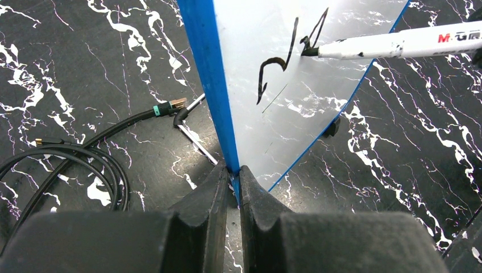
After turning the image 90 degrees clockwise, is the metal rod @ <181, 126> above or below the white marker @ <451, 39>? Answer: above
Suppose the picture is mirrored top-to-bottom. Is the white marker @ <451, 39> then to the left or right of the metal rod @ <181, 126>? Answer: right
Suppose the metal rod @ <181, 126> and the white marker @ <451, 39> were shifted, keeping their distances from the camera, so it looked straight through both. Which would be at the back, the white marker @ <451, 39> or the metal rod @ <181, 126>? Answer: the metal rod
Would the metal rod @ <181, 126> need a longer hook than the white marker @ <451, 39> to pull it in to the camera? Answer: yes
